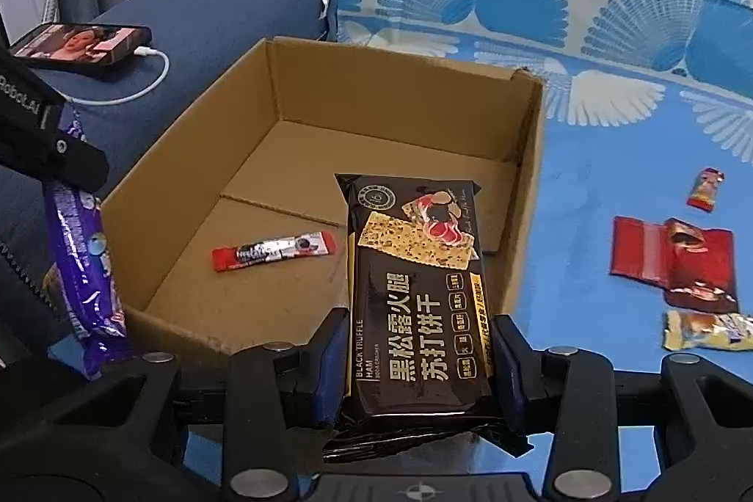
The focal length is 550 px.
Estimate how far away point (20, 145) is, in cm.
14.7
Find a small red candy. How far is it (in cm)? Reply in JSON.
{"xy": [706, 187], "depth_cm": 55.0}
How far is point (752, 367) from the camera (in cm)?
38.4
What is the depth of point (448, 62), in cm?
50.1
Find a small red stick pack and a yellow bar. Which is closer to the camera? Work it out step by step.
Small red stick pack: pixel (272, 252), depth: about 44.1 cm
Yellow bar: pixel (728, 332), depth: about 39.4 cm
Depths: 39.4 < 44.1
Answer: yellow bar
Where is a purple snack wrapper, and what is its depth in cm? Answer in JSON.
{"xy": [86, 276], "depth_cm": 19.8}
